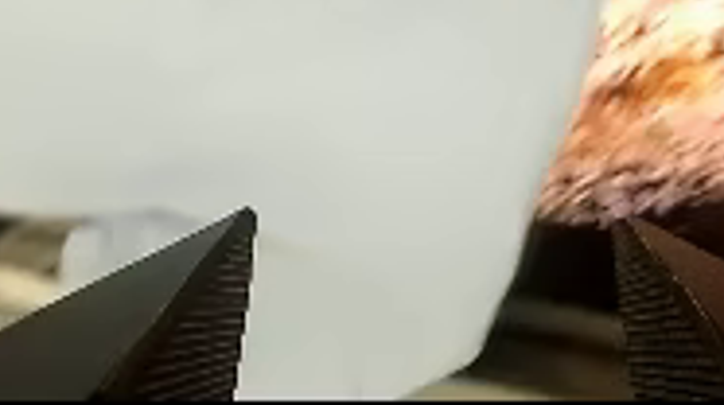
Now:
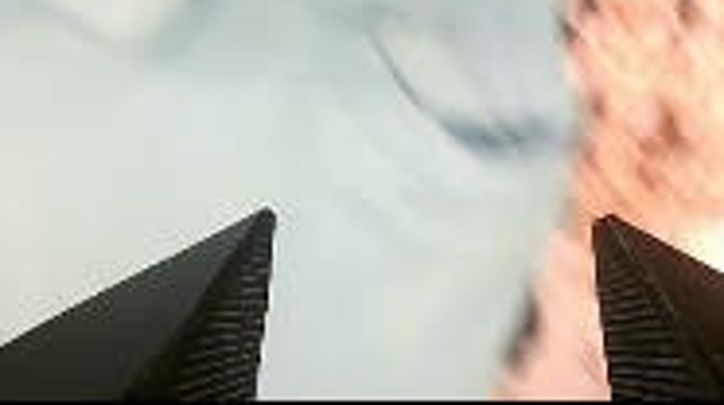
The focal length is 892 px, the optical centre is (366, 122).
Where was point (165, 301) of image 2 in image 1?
on the gripper
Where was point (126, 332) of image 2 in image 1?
on the gripper
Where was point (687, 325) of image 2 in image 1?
on the gripper
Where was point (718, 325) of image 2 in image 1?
on the gripper
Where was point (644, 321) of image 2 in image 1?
on the gripper
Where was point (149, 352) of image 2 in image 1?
on the gripper
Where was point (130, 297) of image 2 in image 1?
on the gripper
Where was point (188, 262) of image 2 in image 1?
on the gripper
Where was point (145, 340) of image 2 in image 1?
on the gripper
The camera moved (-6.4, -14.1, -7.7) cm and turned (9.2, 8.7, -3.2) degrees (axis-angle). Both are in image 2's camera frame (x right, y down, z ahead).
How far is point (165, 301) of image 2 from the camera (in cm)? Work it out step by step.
In image 1: it moves with the camera, so can't triangulate
Estimated depth ~ 13.5 cm
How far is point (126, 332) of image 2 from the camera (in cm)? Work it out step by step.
In image 1: it moves with the camera, so can't triangulate
Estimated depth ~ 12.2 cm
